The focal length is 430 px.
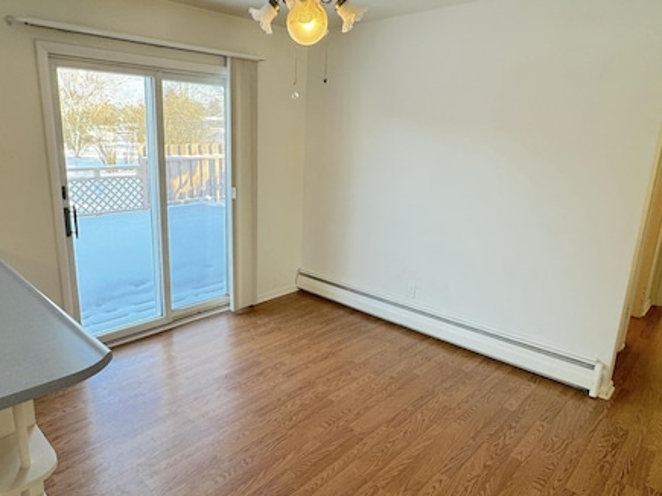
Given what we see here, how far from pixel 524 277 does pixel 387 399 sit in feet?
4.28

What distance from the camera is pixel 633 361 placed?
3.44 metres

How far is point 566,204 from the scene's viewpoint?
2.94 m

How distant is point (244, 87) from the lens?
11.6ft

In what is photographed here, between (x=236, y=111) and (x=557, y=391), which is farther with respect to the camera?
(x=236, y=111)

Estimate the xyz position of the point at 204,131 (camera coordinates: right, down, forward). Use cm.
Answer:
(-106, -97, 347)

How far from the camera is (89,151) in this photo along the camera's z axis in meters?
2.75

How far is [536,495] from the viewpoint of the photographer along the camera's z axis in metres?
2.10

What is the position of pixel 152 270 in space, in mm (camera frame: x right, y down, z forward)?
(-1450, 178, 3351)

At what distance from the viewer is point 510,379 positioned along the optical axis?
3097 mm

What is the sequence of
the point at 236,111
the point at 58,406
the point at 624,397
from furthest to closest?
the point at 236,111
the point at 624,397
the point at 58,406

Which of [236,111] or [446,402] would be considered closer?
[446,402]

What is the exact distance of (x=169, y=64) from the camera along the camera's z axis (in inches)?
119

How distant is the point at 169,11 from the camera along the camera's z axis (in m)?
2.96

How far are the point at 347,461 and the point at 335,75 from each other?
3.13 meters

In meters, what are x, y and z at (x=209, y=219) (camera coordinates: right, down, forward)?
(-1.09, -0.25, 3.71)

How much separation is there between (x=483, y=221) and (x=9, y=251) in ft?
10.5

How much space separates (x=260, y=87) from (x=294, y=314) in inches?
80.7

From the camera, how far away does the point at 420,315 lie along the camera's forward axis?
3697 millimetres

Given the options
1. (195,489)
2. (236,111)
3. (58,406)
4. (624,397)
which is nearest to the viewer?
(195,489)

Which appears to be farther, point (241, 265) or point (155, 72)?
point (241, 265)

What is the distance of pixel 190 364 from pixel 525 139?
9.03ft

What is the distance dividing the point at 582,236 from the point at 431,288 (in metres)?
1.13
